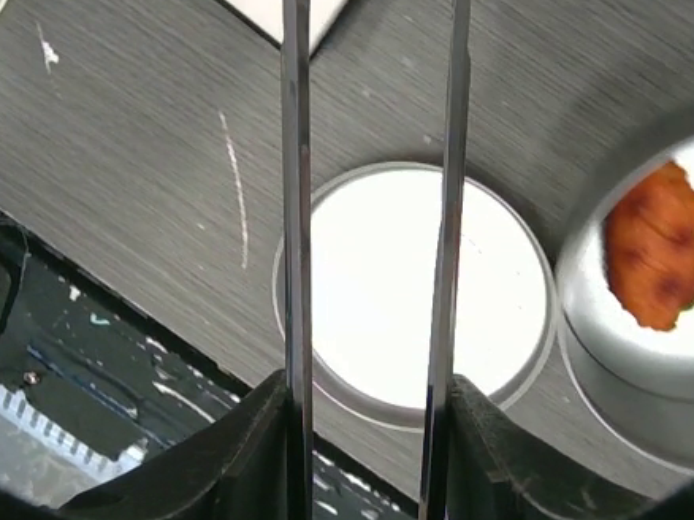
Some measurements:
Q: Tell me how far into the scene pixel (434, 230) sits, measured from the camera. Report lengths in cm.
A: 29.4 centimetres
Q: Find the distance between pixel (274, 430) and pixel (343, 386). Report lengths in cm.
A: 23.1 centimetres
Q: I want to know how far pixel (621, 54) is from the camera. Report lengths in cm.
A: 25.0 centimetres
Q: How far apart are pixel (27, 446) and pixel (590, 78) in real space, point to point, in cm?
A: 41.3 centimetres
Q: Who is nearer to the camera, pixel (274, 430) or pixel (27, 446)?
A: Pixel (274, 430)
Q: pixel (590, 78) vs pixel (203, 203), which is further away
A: Pixel (203, 203)
